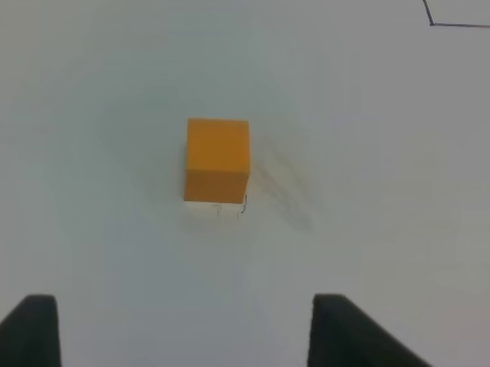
### What's the left-right separation from the fingertips to the orange block at (218,162)? Reply in plain English.
The side-to-side move that centers the gripper on the orange block at (218,162) is 1.0 inches right.

### Along the direction of approach, how far does the orange block at (218,162) lie ahead of the tips? Reply in plain English.
The fingertips would draw even with the orange block at (218,162) after a forward move of 9.1 inches.

